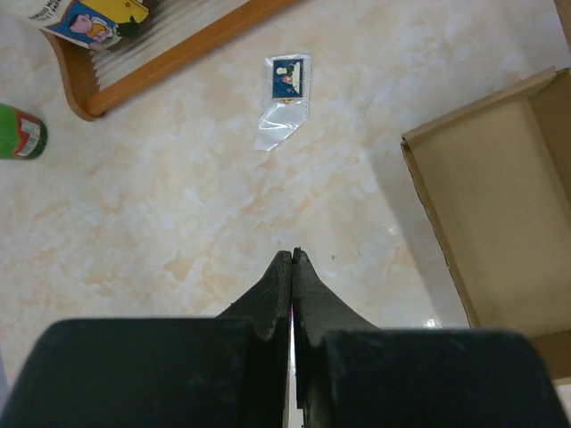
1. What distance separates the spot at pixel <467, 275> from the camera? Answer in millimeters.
around 278 mm
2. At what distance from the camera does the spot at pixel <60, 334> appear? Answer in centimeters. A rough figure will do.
around 3 cm
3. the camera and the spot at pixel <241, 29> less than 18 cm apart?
no
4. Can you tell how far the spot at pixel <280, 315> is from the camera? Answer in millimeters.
around 81 mm
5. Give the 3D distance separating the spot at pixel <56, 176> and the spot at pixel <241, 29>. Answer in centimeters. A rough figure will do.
around 31 cm
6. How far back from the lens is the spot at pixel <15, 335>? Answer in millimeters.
around 468 mm
